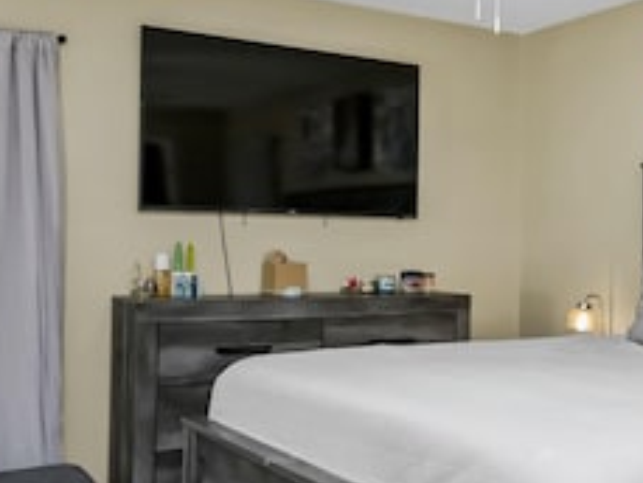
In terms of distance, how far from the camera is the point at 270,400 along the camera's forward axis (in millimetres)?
2968

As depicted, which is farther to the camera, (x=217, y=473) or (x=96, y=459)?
(x=96, y=459)

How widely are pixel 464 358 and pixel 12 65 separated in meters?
2.40

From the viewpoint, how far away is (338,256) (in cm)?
520

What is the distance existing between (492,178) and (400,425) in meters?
3.58

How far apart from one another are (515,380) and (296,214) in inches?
98.9

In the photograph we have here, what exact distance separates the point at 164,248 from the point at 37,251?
0.57 m

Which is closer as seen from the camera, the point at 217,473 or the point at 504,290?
the point at 217,473

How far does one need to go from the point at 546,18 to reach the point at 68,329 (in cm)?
289

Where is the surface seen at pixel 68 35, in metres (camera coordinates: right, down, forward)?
(-1.06, -0.89, 4.68)

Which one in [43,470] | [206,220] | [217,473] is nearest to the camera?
[217,473]

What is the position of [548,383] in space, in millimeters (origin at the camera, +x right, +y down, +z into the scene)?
(633, 397, 2632)

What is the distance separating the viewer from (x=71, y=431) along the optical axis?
4.63 m

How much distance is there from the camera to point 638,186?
15.7 ft

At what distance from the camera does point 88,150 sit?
4.71 m

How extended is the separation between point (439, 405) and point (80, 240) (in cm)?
270

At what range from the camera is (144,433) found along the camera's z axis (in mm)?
4286

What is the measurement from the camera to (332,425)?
256cm

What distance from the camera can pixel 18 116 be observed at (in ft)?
14.8

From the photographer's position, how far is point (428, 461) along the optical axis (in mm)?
2119

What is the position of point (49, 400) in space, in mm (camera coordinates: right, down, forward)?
(-1123, 690, 4443)

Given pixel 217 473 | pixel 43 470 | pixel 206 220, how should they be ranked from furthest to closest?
pixel 206 220, pixel 43 470, pixel 217 473

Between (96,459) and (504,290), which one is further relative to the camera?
(504,290)
